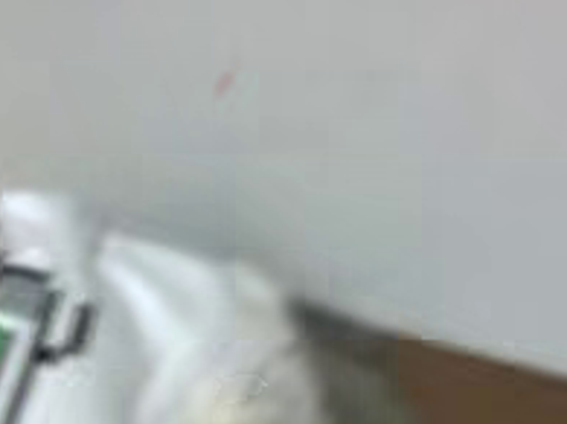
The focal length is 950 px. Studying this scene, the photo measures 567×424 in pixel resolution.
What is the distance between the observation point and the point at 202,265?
489 millimetres

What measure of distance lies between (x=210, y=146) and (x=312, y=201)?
7.3 cm

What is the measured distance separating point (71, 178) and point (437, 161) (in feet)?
0.826

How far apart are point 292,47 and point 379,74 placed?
0.051m

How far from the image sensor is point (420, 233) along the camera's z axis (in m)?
0.596

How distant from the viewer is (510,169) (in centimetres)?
55.0

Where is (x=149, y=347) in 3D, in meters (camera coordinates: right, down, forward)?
(-0.065, 0.065, 0.451)

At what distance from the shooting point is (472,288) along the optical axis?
61.0 cm

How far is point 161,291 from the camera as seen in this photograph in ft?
1.536

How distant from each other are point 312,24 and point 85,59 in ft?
0.484

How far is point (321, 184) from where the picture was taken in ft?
1.945

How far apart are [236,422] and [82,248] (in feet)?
0.361

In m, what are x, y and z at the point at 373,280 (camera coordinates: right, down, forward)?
(0.059, 0.046, 0.630)

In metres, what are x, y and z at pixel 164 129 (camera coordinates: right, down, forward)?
(-0.076, -0.051, 0.602)

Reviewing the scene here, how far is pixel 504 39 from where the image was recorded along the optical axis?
19.89 inches

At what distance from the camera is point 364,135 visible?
1.852ft

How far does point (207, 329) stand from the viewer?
463 mm

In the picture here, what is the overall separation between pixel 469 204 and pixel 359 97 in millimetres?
94
